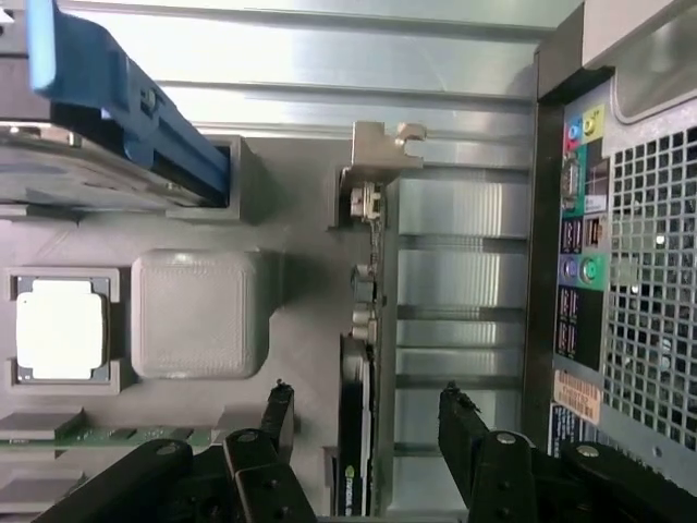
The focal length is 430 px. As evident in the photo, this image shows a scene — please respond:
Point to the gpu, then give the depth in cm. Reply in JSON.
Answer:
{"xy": [366, 316], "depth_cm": 16.5}

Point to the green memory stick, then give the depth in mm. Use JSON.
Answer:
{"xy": [110, 435], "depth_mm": 218}

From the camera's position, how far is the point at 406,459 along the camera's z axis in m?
0.250

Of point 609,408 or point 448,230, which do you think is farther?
point 448,230

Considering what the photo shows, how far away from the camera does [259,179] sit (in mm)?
232

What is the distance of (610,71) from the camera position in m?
0.188

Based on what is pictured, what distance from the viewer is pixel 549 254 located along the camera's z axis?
0.750ft

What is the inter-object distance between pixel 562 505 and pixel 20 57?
0.137 metres

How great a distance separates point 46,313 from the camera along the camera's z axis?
21.3 cm

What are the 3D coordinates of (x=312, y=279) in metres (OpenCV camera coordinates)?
(-0.020, 0.007, 0.237)

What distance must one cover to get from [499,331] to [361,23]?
0.629ft

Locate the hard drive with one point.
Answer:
(86, 181)

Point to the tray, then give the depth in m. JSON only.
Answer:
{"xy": [298, 271], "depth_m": 0.236}

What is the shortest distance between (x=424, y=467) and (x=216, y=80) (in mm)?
251

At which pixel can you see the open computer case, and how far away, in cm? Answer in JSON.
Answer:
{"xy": [595, 271], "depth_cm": 20.0}

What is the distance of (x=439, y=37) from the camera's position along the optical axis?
0.786 ft

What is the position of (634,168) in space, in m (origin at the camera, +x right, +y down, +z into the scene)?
(0.119, -0.041, 0.176)

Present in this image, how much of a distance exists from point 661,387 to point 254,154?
0.669 ft

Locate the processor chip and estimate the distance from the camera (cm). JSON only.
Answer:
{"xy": [61, 332], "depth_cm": 21.4}

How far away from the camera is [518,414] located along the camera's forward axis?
0.237m

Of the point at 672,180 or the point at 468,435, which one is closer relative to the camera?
the point at 468,435

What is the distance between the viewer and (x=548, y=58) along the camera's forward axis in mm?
217

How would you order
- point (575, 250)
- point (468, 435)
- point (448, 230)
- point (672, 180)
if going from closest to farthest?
point (468, 435), point (672, 180), point (575, 250), point (448, 230)
